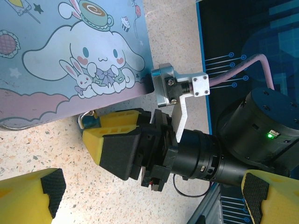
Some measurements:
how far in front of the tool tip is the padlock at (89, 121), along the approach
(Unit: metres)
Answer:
~0.114 m
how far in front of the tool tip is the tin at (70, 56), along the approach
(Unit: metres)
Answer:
~0.071 m
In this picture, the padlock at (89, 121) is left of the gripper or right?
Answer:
left
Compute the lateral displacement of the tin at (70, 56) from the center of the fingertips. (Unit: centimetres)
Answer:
6.2 cm left
